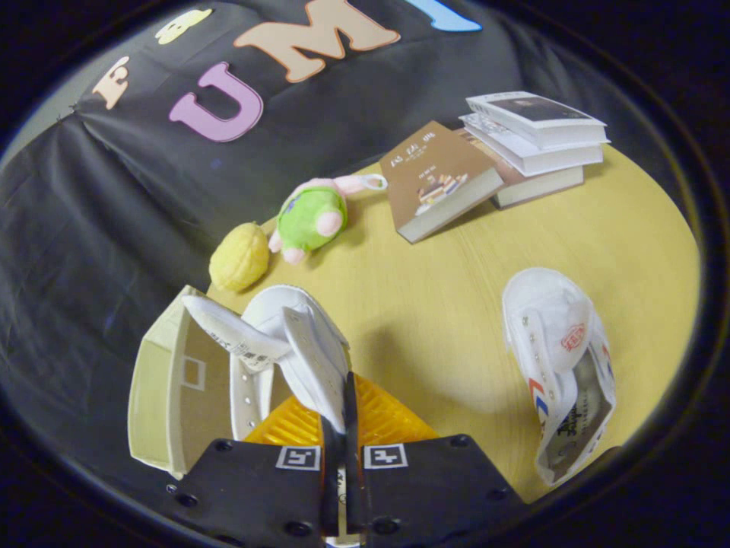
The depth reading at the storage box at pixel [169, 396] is 14.2 cm.
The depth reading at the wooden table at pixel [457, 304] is 26.5 cm.
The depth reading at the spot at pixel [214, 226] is 89.2 cm.
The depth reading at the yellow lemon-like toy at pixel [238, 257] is 47.8 cm.
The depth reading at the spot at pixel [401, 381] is 23.8 cm.
